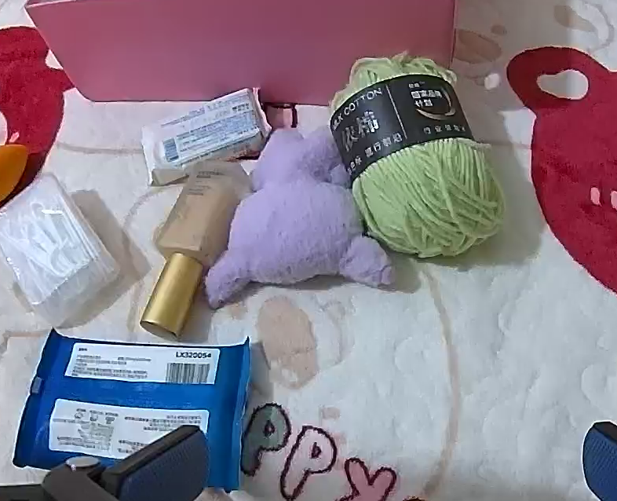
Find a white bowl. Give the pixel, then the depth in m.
I'd need a view that shows the white bowl, and this one doesn't.
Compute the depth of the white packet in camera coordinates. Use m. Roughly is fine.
Roughly 0.38 m.
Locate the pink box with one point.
(254, 22)
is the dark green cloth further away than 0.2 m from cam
This image doesn't seem to have a dark green cloth in it.
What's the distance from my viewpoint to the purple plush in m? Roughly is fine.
0.33 m or so.
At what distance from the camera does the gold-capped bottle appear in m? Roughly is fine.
Roughly 0.34 m from the viewpoint.
